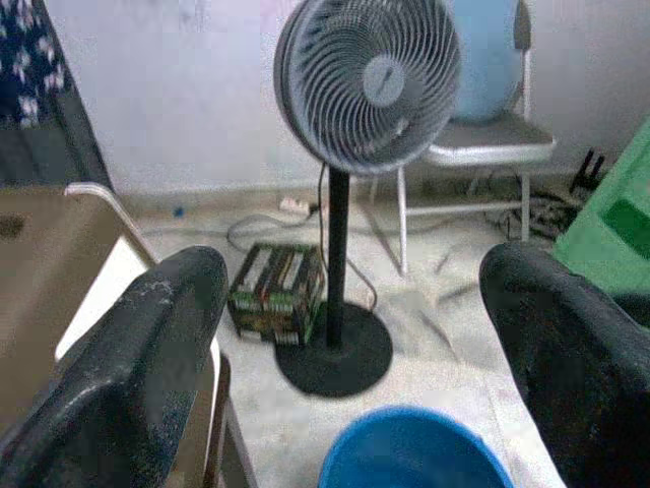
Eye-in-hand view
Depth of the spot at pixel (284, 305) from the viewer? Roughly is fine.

Somewhere near 92 cm.

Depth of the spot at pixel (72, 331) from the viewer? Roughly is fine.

Somewhere near 22 cm.

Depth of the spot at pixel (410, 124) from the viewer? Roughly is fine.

Somewhere near 60 cm.

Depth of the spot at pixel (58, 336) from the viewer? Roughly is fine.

Somewhere near 21 cm.

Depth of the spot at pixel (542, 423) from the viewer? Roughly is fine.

Somewhere near 8 cm.

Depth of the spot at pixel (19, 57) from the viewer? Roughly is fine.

Somewhere near 81 cm.

